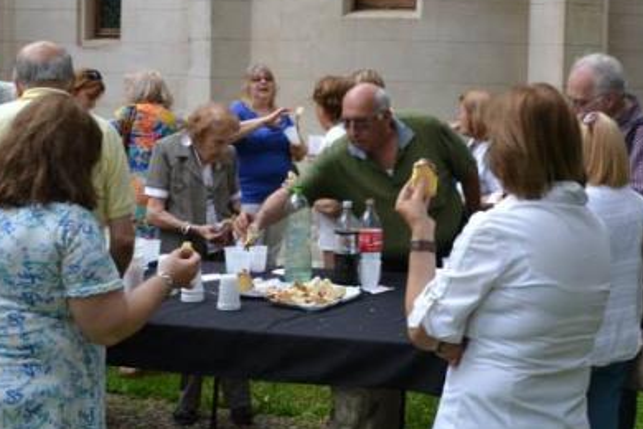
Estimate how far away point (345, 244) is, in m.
4.939
